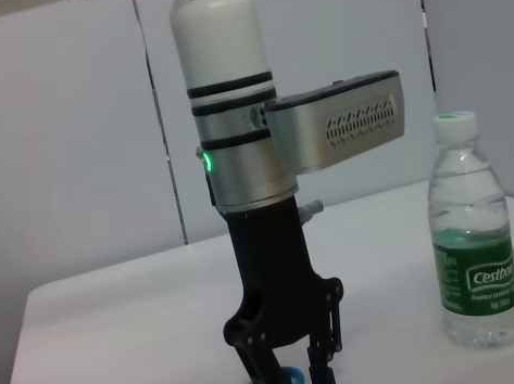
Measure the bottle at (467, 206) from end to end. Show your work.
Real size ≈ 17.9 cm
Opposite edges: (456, 113), (484, 347)
Size in pixels = √((484 − 456)² + (347 − 113)²) = 236 px
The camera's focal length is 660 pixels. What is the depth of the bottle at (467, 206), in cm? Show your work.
Depth = focal length × real size ÷ size in pixels = 660 × 17.9 ÷ 236 = 50.1 cm
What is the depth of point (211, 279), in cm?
75.8
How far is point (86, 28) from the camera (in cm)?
84.6
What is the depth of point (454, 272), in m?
0.504
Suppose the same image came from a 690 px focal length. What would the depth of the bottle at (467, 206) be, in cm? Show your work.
Depth = focal length × real size ÷ size in pixels = 690 × 17.9 ÷ 236 = 52.3 cm
